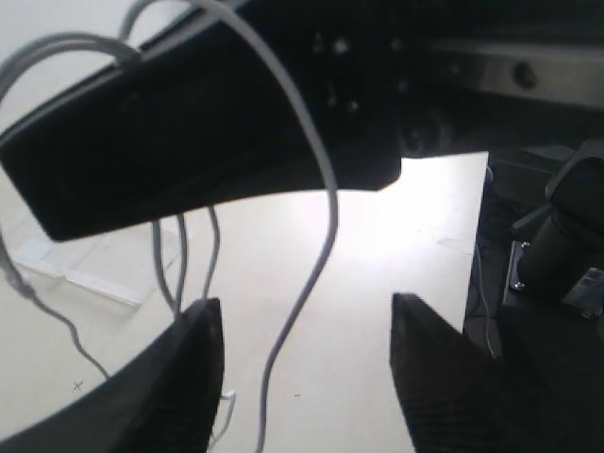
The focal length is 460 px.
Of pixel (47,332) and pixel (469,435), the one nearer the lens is pixel (469,435).
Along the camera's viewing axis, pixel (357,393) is 44 cm out.
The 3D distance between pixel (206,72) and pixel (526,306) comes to 53 cm.
